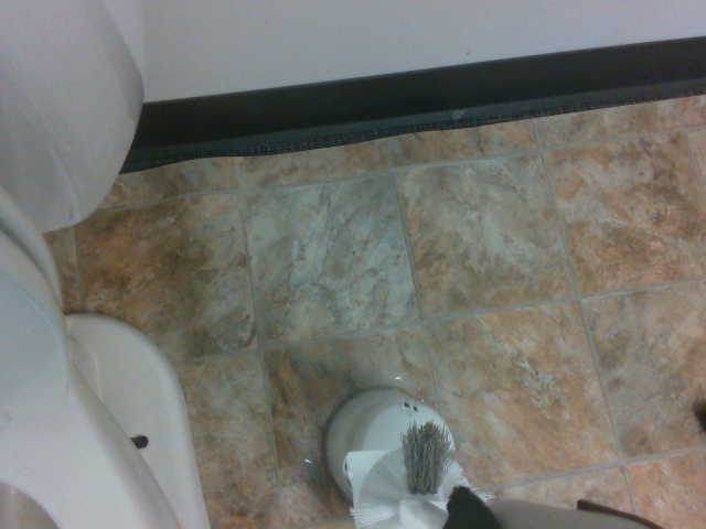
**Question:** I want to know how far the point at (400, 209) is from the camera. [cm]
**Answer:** 85.2 cm

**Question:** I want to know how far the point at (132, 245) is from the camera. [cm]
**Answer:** 81.6 cm

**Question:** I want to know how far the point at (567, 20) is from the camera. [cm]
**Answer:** 73.2 cm

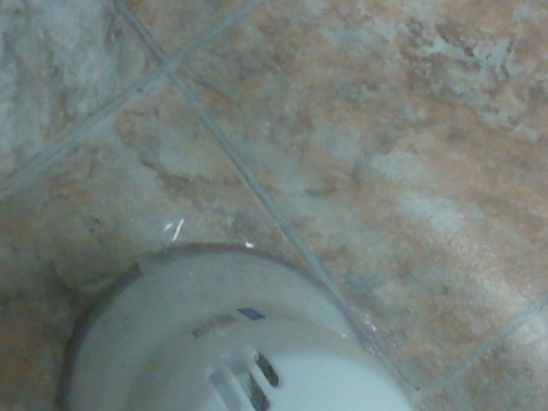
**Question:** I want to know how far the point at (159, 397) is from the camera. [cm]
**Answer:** 37.7 cm

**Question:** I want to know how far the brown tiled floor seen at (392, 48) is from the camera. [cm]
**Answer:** 53.1 cm

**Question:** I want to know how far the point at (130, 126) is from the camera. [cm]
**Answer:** 50.8 cm

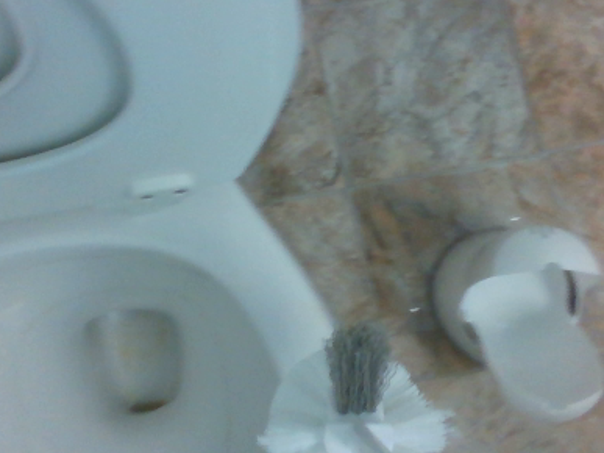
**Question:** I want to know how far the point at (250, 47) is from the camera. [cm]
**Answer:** 39.7 cm

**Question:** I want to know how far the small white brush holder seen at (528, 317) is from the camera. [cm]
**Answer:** 84.0 cm

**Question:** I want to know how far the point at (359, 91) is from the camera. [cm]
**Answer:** 98.5 cm

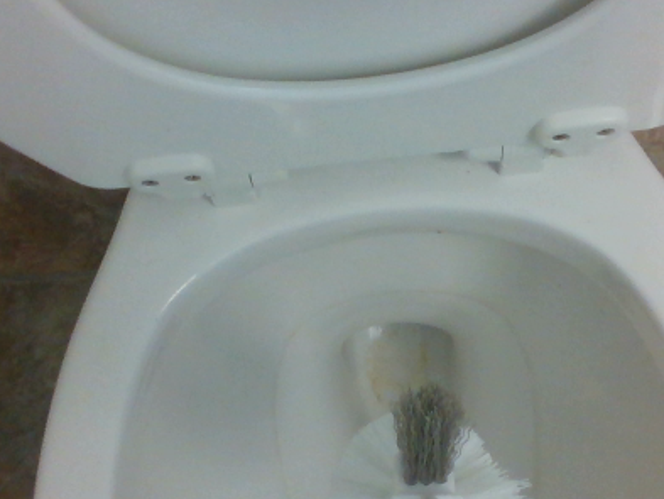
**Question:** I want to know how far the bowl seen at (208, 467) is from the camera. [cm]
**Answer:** 59.4 cm

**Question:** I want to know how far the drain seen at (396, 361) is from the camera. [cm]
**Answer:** 77.7 cm

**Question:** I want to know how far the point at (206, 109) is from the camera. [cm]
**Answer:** 42.6 cm

